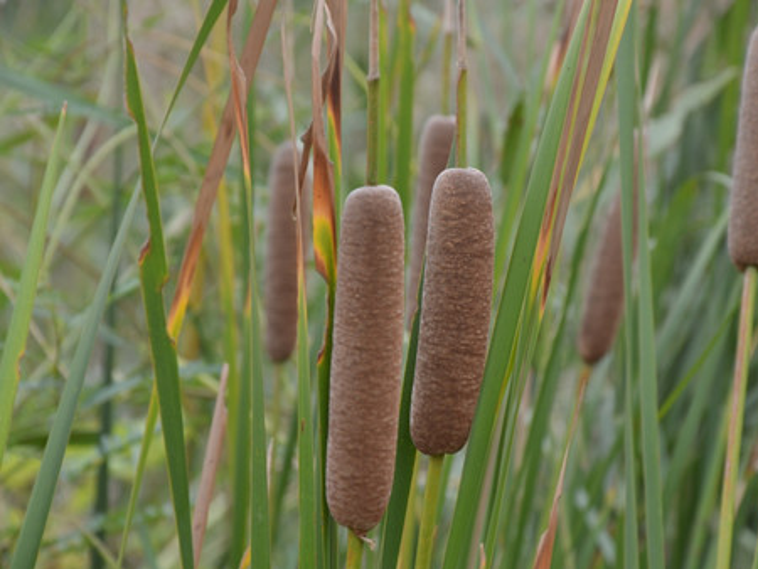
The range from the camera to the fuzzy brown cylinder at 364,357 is 27.3 in.
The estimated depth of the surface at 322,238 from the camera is 29.8 in.
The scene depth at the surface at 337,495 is 28.2 in.
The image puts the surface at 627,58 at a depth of 33.6 in.
